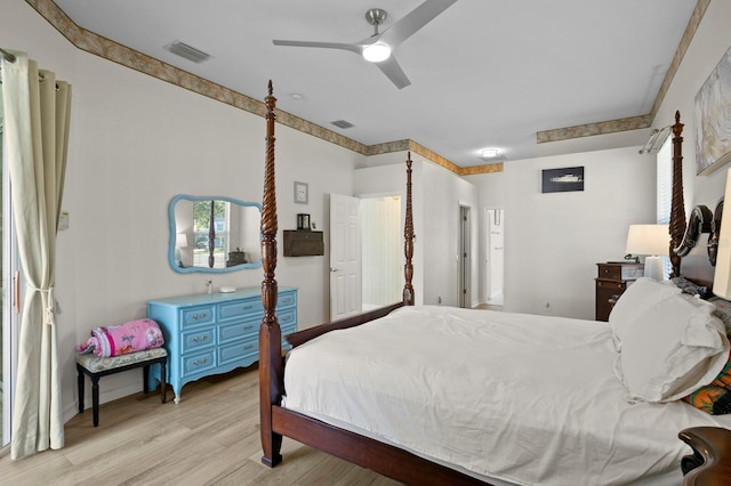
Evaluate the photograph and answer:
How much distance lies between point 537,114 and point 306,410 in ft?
14.7

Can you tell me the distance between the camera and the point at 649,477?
1201mm

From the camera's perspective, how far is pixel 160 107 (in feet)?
11.1

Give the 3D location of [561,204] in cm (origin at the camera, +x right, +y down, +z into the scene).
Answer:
(267, -52, 510)

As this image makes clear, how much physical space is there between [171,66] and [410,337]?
326 centimetres

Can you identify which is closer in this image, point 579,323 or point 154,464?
point 154,464

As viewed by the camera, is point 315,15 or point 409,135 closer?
point 315,15

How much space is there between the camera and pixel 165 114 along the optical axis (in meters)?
3.43

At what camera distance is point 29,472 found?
2.08m

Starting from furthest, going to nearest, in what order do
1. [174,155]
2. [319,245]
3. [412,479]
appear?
[319,245]
[174,155]
[412,479]

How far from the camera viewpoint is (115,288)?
310cm

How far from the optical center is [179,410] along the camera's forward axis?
9.50 feet

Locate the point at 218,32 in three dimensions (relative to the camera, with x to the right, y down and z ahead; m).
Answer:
(-1.14, -1.64, 2.92)

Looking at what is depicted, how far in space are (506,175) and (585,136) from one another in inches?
44.3

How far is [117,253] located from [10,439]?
1382 millimetres

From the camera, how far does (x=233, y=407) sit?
9.66 feet

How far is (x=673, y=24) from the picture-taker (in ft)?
9.28

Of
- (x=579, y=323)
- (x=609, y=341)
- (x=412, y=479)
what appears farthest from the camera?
(x=579, y=323)

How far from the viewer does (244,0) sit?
2.53 meters

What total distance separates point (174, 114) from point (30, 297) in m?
1.99

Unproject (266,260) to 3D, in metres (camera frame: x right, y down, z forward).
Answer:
(-0.57, 0.10, 2.16)

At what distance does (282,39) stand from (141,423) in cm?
312

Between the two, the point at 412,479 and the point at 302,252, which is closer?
the point at 412,479
